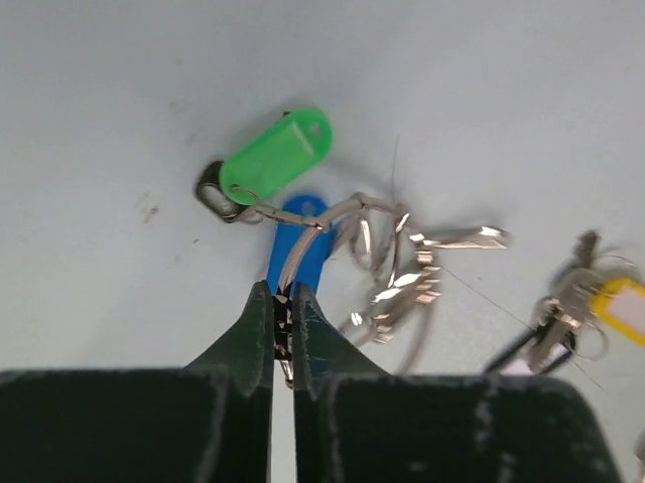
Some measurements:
**Question:** On the horizontal interval spanning the centers of the yellow-tagged key at (628, 306) and the green-capped key at (292, 146), which end, right or left, is the yellow-tagged key at (628, 306) at?
[A] left
[B] right
**Answer:** B

**Question:** Seen from the camera, which direction should I sweep my arm to get from the yellow-tagged key at (628, 306) over to the green-capped key at (292, 146): left or right?
[A] right
[B] left
**Answer:** B

